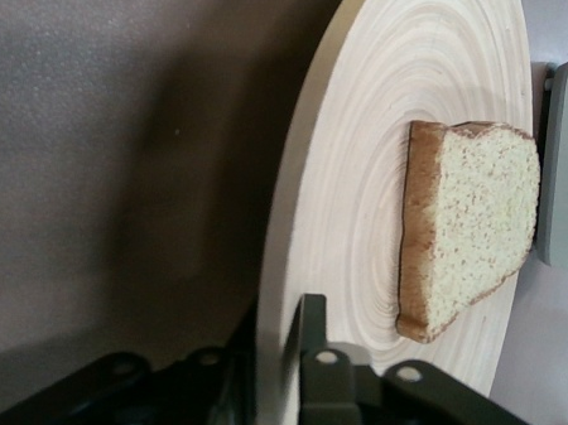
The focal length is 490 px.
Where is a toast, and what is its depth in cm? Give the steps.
Location: (472, 216)
Opposite edges: (463, 312), (475, 121)
Size in the image = √((475 - 463)² + (312 - 121)²) = 191 px
Physical size ≈ 11.1 cm
Depth = focal length × physical size / size in the image = 490 × 11.1 / 191 = 28.5 cm
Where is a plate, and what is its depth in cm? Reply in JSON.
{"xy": [415, 38], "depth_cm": 22.7}
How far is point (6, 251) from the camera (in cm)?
11.7
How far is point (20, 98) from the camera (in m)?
0.116
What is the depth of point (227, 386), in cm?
11.3
